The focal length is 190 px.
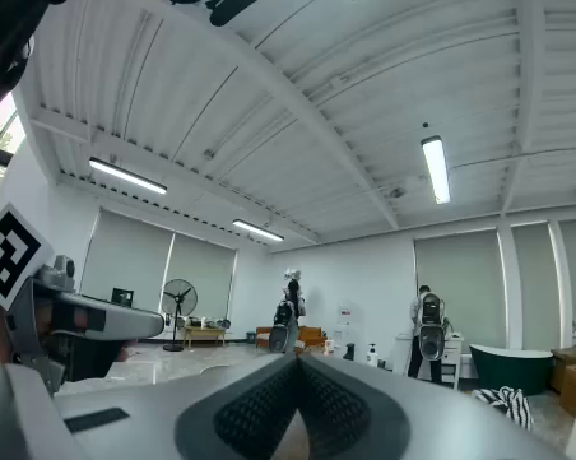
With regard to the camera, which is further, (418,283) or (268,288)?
(268,288)

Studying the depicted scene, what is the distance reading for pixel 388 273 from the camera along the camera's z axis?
3.306 meters

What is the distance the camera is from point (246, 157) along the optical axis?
7.841ft

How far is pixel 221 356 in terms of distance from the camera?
10.259 ft

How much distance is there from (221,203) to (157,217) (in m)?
1.794

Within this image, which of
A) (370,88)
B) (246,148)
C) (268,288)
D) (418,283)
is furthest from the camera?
(268,288)

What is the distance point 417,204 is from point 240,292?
457.1 centimetres

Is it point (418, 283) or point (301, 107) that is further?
point (418, 283)

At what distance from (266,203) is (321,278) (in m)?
2.151

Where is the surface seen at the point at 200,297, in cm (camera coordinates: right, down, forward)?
(-215.6, 159.1, 427.9)

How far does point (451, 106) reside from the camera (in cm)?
125.7

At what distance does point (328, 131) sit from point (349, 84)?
0.465 meters

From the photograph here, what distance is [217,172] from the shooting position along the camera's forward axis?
2702 mm

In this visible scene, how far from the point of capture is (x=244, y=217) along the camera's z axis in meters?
4.123

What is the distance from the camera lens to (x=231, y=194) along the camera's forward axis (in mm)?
3081

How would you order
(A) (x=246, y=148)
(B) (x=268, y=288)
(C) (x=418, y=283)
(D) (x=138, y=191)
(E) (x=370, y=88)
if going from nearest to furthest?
(E) (x=370, y=88) < (A) (x=246, y=148) < (C) (x=418, y=283) < (D) (x=138, y=191) < (B) (x=268, y=288)

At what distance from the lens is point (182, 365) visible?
7.753ft

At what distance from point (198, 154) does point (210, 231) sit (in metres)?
2.766

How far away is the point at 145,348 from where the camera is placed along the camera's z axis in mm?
2677

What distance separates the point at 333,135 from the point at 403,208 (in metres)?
2.006

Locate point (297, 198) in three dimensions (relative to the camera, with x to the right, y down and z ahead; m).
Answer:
(0.155, -0.531, 3.188)

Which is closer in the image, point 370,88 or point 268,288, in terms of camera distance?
point 370,88

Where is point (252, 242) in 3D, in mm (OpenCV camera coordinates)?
(-1029, 361, 5575)
